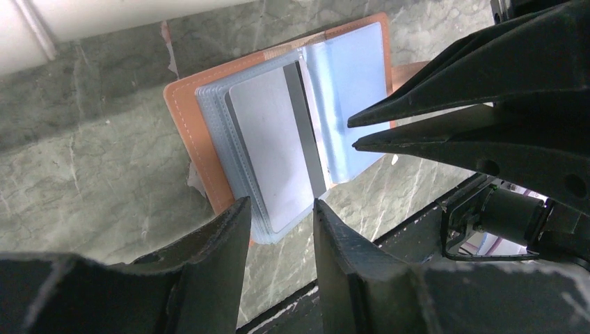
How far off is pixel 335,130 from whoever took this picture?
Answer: 7.7 inches
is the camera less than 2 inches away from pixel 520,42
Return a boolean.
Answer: false
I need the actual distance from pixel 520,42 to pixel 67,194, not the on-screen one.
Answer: 6.9 inches
